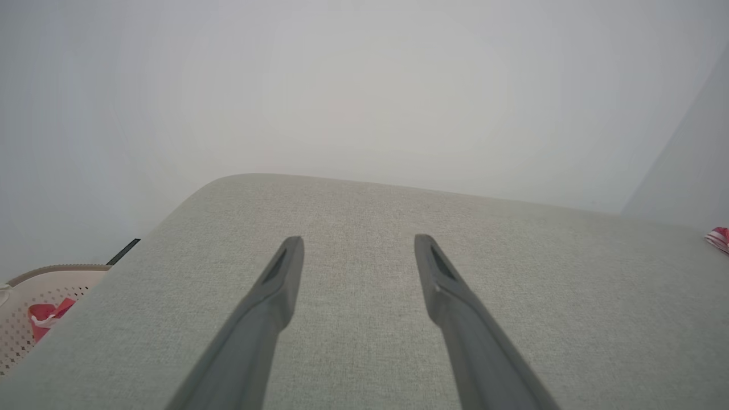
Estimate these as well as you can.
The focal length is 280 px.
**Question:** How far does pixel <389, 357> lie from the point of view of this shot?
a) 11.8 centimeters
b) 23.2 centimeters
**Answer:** b

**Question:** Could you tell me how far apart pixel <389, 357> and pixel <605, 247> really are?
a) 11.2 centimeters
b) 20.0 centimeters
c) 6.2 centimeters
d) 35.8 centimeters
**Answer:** d

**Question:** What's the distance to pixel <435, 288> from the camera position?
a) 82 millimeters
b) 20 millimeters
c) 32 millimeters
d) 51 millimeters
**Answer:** a

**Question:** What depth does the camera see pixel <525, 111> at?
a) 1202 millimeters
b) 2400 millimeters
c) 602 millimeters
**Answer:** c

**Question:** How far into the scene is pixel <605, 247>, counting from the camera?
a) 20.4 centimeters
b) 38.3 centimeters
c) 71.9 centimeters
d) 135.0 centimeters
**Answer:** b

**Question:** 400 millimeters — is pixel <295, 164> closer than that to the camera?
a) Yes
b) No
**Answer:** b

